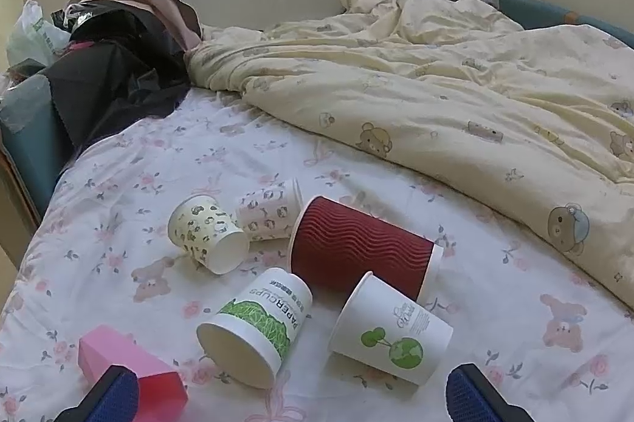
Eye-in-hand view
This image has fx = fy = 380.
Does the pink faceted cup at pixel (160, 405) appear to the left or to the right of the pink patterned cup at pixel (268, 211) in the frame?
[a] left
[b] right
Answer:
[a]
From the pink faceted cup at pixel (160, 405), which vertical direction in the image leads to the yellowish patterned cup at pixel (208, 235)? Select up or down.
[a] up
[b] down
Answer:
[a]
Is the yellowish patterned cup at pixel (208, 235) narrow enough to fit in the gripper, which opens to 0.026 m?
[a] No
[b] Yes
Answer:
[a]
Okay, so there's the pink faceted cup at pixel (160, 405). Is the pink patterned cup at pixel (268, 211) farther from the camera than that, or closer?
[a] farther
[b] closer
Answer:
[a]
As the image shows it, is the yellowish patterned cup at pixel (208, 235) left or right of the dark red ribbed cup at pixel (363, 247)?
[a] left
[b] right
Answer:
[a]
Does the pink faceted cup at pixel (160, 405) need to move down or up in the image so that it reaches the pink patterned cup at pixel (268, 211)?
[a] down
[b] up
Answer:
[b]
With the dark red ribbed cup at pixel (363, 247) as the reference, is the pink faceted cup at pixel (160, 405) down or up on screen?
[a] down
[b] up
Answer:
[a]
